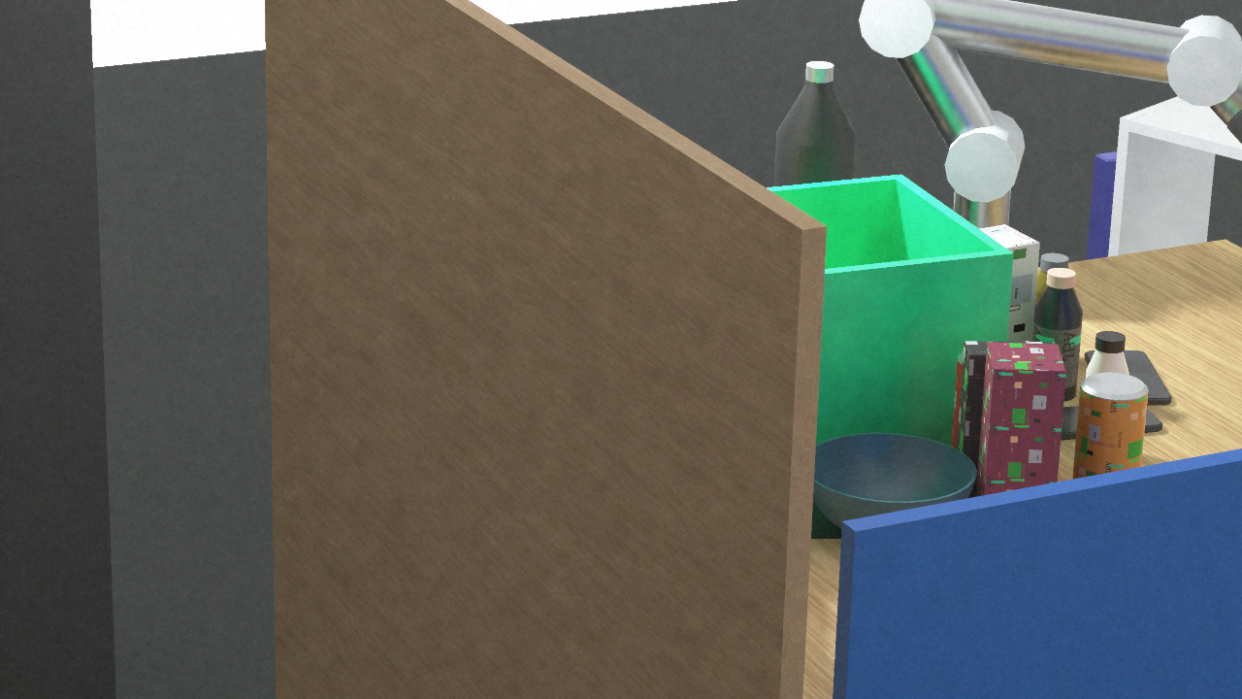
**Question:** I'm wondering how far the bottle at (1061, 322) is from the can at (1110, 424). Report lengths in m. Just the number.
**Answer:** 0.28

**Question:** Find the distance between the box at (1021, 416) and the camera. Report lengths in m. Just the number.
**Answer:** 3.02

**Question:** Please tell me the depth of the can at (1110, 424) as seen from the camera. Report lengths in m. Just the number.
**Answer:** 3.12

